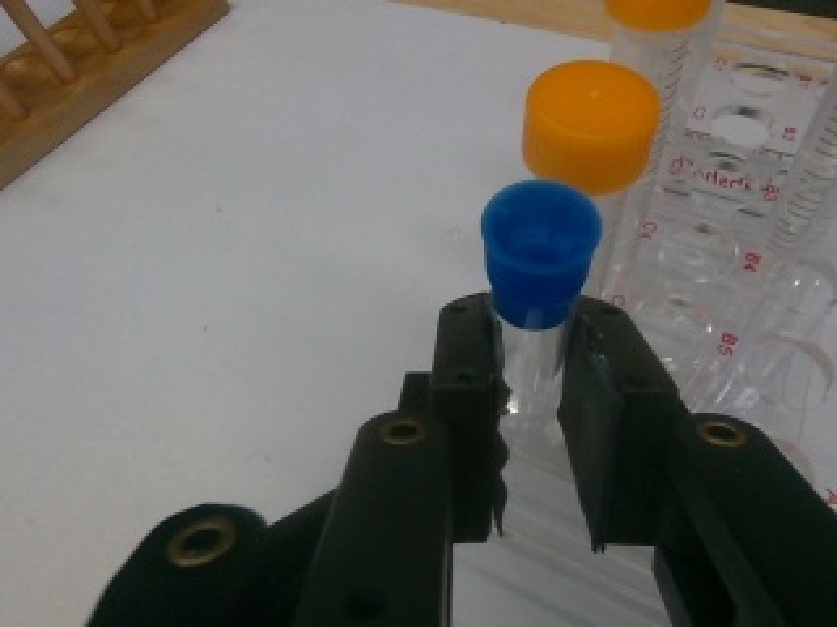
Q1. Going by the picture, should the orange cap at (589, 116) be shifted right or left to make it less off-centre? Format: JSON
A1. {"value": "left"}

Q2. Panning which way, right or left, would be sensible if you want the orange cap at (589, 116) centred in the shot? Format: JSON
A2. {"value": "right"}

